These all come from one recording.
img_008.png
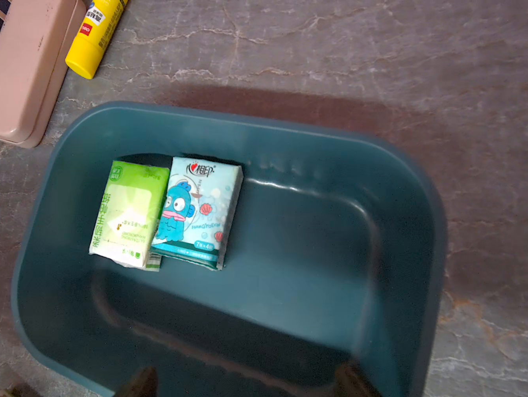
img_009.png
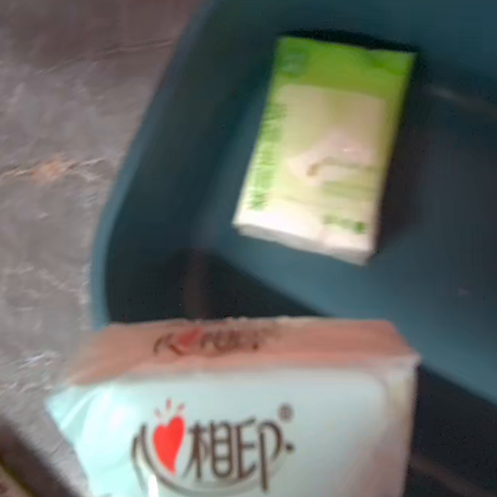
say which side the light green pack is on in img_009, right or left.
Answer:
right
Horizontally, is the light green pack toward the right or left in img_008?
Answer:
left
